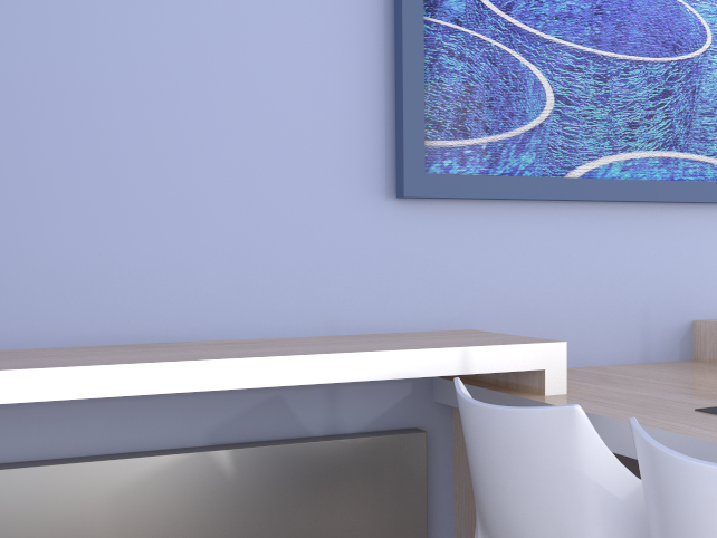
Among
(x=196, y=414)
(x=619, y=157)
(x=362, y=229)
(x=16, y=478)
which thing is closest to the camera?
(x=16, y=478)

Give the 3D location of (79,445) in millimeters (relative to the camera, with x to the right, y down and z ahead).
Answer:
(-648, 412, 2312)

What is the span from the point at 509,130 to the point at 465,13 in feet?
1.06

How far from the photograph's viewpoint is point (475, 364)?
2180 millimetres

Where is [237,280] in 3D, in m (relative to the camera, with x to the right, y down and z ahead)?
(-0.30, 0.03, 2.45)

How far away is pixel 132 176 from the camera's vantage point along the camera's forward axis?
236 cm

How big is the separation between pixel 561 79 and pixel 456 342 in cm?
87

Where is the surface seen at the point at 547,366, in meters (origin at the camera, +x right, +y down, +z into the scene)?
(0.43, 0.22, 2.25)

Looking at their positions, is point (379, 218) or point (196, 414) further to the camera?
point (379, 218)

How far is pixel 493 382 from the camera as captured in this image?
2.47 m

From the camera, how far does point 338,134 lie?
8.36 ft

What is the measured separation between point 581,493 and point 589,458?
0.06 meters

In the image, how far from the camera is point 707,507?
4.10ft

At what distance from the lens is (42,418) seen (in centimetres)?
228

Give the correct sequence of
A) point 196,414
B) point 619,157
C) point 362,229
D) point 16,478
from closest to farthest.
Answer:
1. point 16,478
2. point 196,414
3. point 362,229
4. point 619,157

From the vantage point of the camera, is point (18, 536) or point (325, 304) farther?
point (325, 304)

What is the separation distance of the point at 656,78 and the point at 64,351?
1.78 metres

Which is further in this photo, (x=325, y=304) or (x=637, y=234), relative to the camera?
(x=637, y=234)

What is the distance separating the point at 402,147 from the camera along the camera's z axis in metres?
2.54

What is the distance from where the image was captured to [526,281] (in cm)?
276

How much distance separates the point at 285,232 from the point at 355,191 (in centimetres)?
22

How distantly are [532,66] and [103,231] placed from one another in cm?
121

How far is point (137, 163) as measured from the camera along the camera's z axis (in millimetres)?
2361
